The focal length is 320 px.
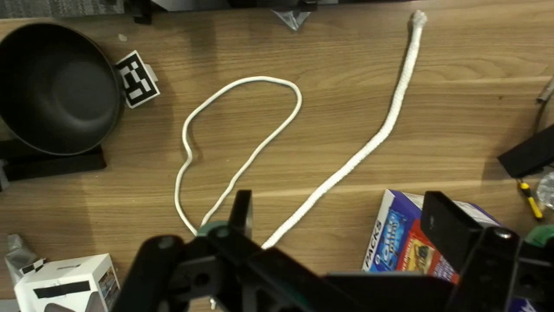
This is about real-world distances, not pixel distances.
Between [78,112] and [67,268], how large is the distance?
260 mm

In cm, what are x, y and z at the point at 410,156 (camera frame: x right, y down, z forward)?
(22.2, -0.3, 53.3)

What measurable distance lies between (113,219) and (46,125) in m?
0.180

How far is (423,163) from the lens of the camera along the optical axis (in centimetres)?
53.8

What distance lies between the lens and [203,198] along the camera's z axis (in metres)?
0.537

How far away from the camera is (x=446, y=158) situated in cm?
53.8

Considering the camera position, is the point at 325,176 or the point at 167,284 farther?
the point at 325,176

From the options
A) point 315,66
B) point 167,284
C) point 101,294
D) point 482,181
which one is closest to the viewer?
point 167,284

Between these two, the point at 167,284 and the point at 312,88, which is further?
the point at 312,88

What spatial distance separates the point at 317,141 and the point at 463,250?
39.5 centimetres

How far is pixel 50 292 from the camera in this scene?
19.85 inches

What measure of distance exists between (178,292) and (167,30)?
1.453ft

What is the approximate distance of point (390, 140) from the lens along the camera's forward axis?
1.721 ft

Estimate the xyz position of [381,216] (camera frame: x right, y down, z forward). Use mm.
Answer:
(175, 100, 537)

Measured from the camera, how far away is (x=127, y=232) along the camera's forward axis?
549 mm

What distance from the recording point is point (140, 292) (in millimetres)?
86

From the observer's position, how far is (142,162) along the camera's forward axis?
516mm

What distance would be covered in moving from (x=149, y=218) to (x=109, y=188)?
0.081 metres

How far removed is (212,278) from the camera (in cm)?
11.5

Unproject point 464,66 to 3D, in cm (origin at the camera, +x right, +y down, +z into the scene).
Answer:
(29.1, -14.3, 49.8)

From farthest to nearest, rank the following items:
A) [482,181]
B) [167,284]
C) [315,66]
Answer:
[482,181] > [315,66] > [167,284]

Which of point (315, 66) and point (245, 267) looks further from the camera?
point (315, 66)

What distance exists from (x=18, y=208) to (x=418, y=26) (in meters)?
0.701
